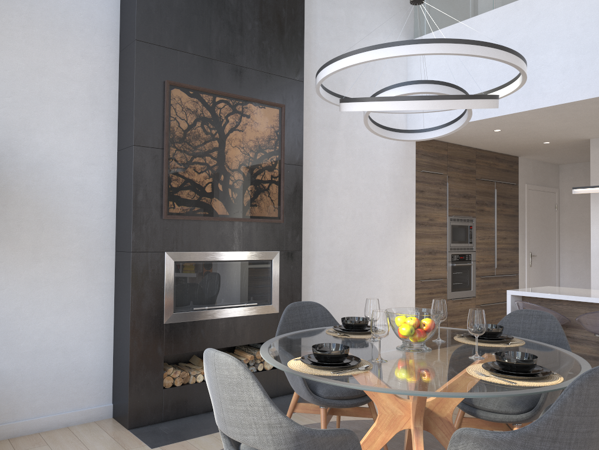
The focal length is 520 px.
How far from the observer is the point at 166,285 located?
12.2ft

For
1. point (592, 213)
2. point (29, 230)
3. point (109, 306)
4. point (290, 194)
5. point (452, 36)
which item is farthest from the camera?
point (592, 213)

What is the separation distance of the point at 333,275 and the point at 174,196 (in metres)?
1.99

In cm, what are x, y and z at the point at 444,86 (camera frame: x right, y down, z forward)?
(65, -62, 234)

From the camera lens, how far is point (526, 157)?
294 inches

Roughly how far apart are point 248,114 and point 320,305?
1.66 meters

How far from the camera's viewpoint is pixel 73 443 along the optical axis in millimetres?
3305

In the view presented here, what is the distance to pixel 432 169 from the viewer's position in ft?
20.2

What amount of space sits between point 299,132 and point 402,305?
2.40 metres

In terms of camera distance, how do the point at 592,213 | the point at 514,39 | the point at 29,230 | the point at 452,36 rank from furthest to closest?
the point at 592,213 → the point at 452,36 → the point at 514,39 → the point at 29,230

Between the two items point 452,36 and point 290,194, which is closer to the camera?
point 290,194

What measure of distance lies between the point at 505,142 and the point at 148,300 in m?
4.69

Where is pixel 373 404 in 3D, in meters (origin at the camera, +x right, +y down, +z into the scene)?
(0.44, 1.07, 3.10)

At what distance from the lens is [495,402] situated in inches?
108

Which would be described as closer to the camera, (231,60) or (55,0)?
(55,0)

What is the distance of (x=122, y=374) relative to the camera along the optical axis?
3.64m

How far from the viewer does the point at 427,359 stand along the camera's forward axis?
2329 millimetres

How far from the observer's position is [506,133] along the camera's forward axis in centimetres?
580

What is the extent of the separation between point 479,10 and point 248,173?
307cm

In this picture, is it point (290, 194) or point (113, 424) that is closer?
point (113, 424)

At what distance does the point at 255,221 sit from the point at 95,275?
125 cm

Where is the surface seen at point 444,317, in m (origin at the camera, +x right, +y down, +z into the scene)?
(0.75, 0.48, 2.72)

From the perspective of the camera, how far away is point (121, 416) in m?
3.64
